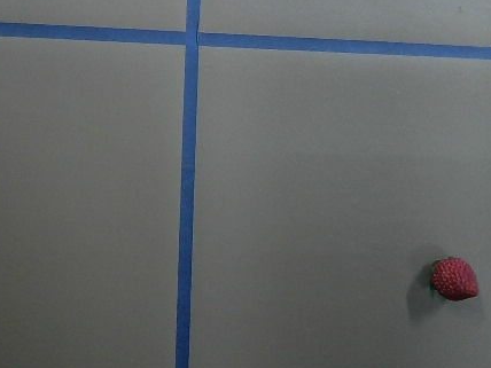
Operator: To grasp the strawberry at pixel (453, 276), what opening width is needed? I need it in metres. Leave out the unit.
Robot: 0.030
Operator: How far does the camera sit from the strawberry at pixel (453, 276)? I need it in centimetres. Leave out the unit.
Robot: 38.0
